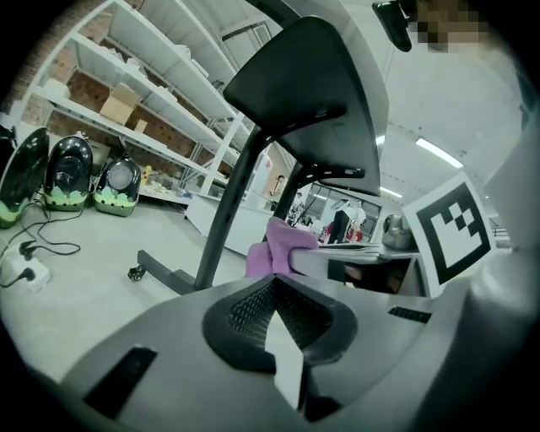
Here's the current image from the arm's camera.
Out of pixel (232, 234) and pixel (251, 160), which is closer in? Use a full sentence.
Answer:
Looking at pixel (232, 234) and pixel (251, 160), what sits nearer the lens is pixel (251, 160).
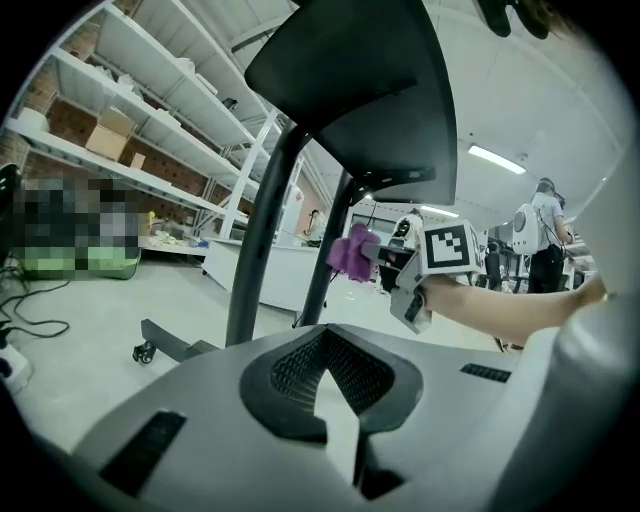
Out of pixel (348, 123) and pixel (188, 225), which is closer in? Use a full sentence.
Answer:
Looking at pixel (348, 123) and pixel (188, 225), what sits nearer the lens is pixel (348, 123).
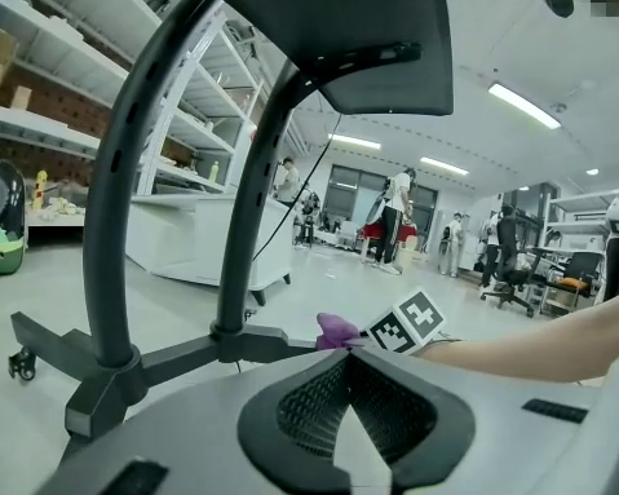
Out of pixel (202, 239) and pixel (193, 357), which is closer in? Use a full sentence.
Answer:
Looking at pixel (202, 239) and pixel (193, 357), what sits nearer the lens is pixel (193, 357).
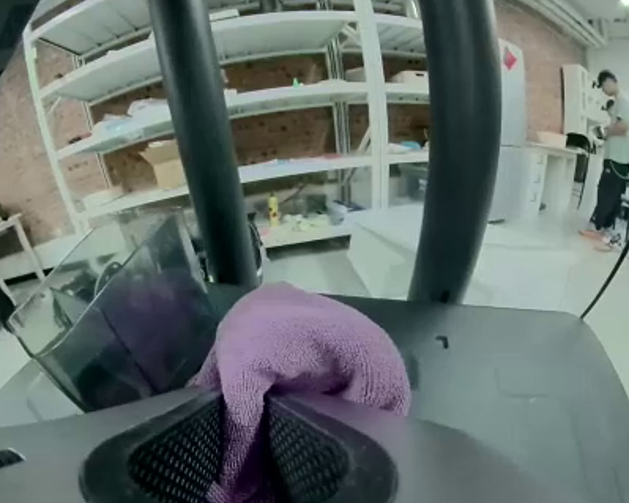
Out of pixel (237, 54) and pixel (210, 120), which is closer in? Use a full sentence.
Answer:
Looking at pixel (237, 54) and pixel (210, 120), what sits nearer the lens is pixel (210, 120).
